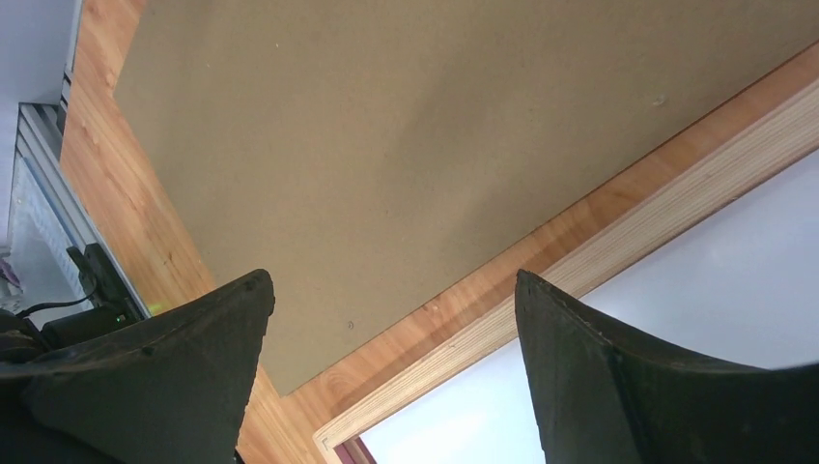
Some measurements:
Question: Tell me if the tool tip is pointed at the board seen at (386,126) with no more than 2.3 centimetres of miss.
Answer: yes

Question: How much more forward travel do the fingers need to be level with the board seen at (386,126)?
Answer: 10.2 centimetres

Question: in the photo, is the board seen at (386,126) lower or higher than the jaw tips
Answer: higher

